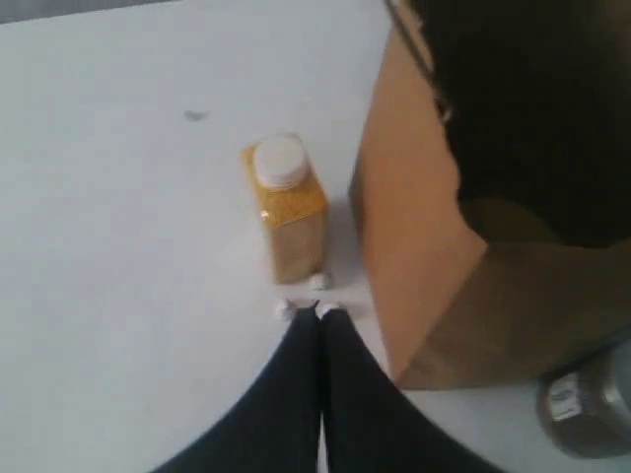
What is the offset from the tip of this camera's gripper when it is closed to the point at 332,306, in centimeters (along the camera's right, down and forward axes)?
(1.6, 5.6, 34.0)

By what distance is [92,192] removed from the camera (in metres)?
0.521

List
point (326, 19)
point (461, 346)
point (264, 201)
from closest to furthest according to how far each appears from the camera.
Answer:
point (461, 346)
point (264, 201)
point (326, 19)

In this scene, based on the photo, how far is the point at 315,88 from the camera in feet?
1.988

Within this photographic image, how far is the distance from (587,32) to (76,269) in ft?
1.562

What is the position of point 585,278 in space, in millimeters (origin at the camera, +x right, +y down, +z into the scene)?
(128, 30, 232)

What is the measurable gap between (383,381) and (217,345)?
0.381m

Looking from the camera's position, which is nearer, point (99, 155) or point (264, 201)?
point (264, 201)

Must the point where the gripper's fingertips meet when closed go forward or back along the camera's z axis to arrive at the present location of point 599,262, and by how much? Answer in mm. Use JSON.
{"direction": "forward", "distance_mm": 98}

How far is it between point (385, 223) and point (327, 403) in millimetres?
292

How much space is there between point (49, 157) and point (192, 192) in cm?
16.7

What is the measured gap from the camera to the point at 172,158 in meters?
0.548

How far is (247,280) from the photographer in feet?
1.557

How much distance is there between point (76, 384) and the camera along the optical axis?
1.367 ft

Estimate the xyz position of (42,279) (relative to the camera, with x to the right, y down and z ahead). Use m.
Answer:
(-0.258, 0.062, 0.467)

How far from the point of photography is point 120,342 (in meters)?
0.438

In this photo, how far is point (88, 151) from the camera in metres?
0.549

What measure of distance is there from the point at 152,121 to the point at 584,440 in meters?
0.525

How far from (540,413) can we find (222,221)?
0.343 m

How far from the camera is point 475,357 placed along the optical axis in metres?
0.339

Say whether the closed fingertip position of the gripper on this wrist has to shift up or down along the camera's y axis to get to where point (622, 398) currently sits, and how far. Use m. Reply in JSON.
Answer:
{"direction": "down", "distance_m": 0.087}

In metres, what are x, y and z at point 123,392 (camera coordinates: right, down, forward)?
(-0.161, 0.151, 0.415)

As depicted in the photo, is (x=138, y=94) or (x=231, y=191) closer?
(x=231, y=191)

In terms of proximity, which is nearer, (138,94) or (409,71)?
(409,71)

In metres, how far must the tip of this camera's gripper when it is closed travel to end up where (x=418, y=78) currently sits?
0.188

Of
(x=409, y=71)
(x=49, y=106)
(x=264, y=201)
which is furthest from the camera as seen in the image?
(x=49, y=106)

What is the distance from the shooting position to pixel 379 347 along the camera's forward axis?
0.443 m
